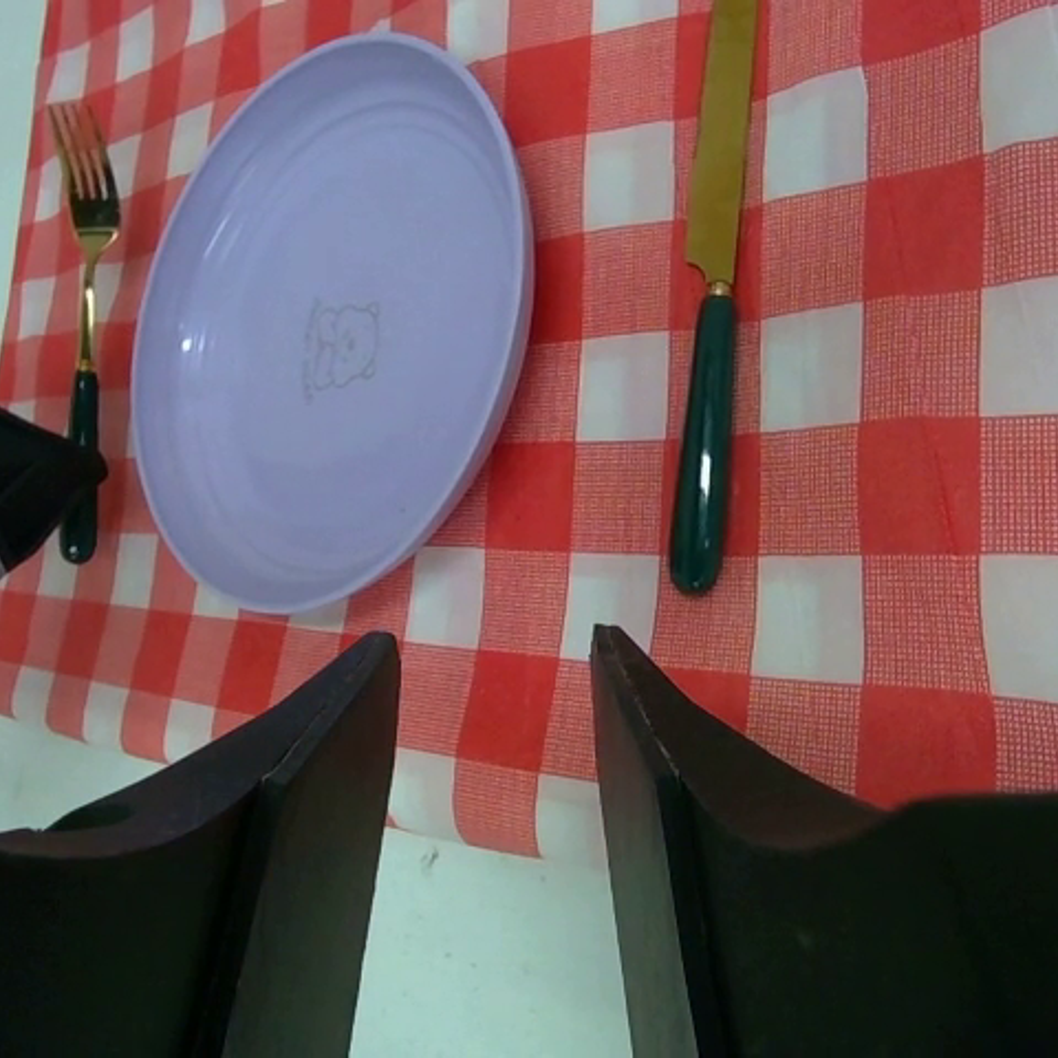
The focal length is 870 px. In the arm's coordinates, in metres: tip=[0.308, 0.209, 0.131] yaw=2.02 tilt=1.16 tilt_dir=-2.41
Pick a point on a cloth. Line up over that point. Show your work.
Cloth: pixel (968, 596)
Where the gripper would land: (716, 669)
Error right in the image ≈ 0.062 m
Error up in the image ≈ 0.013 m
Image right, in the arm's axes = (cos(yaw), sin(yaw)) = (cos(2.02), sin(2.02)) = (-0.434, 0.901)
Image up, in the arm's axes = (-sin(yaw), cos(yaw)) = (-0.901, -0.434)
Move = error right × image right + error up × image up = 0.062 × (-0.434, 0.901) + 0.013 × (-0.901, -0.434) = (-0.039, 0.050) m
Goal = tip + move = (0.308, 0.209) + (-0.039, 0.050) = (0.269, 0.259) m
Length of the move = √((-0.039)² + 0.050²) = 0.063 m
Lined up already (within 0.02 m)? 0.063 ≥ 0.02, so no
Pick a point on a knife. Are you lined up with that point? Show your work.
Knife: pixel (719, 166)
Where the gripper would land: (716, 669)
Error right in the image ≈ 0.013 m
Error up in the image ≈ 0.140 m
Image right, in the arm's axes = (cos(yaw), sin(yaw)) = (cos(2.02), sin(2.02)) = (-0.434, 0.901)
Image up, in the arm's axes = (-sin(yaw), cos(yaw)) = (-0.901, -0.434)
Move = error right × image right + error up × image up = 0.013 × (-0.434, 0.901) + 0.140 × (-0.901, -0.434) = (-0.132, -0.049) m
Goal = tip + move = (0.308, 0.209) + (-0.132, -0.049) = (0.176, 0.160) m
Length of the move = √((-0.132)² + (-0.049)²) = 0.141 m
Lined up (within 0.02 m)? 0.141 ≥ 0.02, so no
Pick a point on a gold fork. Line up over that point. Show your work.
Gold fork: pixel (91, 192)
Where the gripper would land: (716, 669)
Error right in the image ≈ -0.268 m
Error up in the image ≈ 0.224 m
Image right, in the arm's axes = (cos(yaw), sin(yaw)) = (cos(2.02), sin(2.02)) = (-0.434, 0.901)
Image up, in the arm's axes = (-sin(yaw), cos(yaw)) = (-0.901, -0.434)
Move = error right × image right + error up × image up = -0.268 × (-0.434, 0.901) + 0.224 × (-0.901, -0.434) = (-0.086, -0.339) m
Goal = tip + move = (0.308, 0.209) + (-0.086, -0.339) = (0.222, -0.130) m
Length of the move = √((-0.086)² + (-0.339)²) = 0.350 m
Lined up already (within 0.02 m)? 0.350 ≥ 0.02, so no
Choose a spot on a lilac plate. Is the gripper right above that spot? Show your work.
Lilac plate: pixel (336, 318)
Where the gripper would land: (716, 669)
Error right in the image ≈ -0.134 m
Error up in the image ≈ 0.134 m
Image right, in the arm's axes = (cos(yaw), sin(yaw)) = (cos(2.02), sin(2.02)) = (-0.434, 0.901)
Image up, in the arm's axes = (-sin(yaw), cos(yaw)) = (-0.901, -0.434)
Move = error right × image right + error up × image up = -0.134 × (-0.434, 0.901) + 0.134 × (-0.901, -0.434) = (-0.063, -0.179) m
Goal = tip + move = (0.308, 0.209) + (-0.063, -0.179) = (0.245, 0.030) m
Length of the move = √((-0.063)² + (-0.179)²) = 0.190 m
Lined up (within 0.02 m)? 0.190 ≥ 0.02, so no
